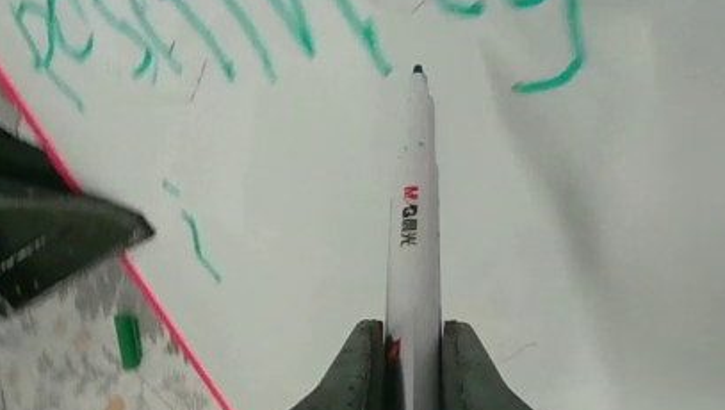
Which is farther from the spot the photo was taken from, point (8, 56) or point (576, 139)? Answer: point (8, 56)
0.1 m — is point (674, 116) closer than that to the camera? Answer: nope
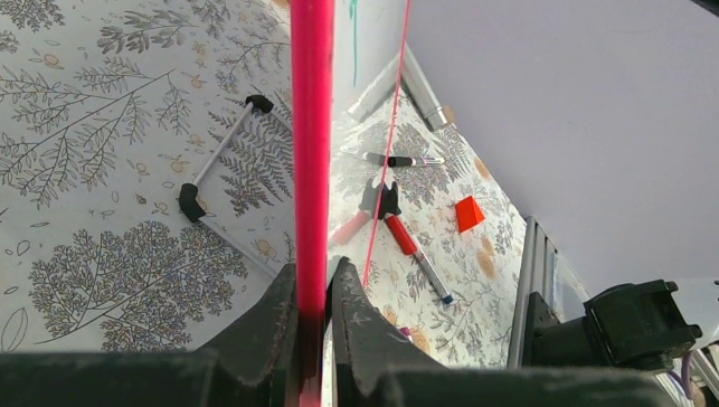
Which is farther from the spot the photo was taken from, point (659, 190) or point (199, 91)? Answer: point (659, 190)
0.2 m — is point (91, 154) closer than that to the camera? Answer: nope
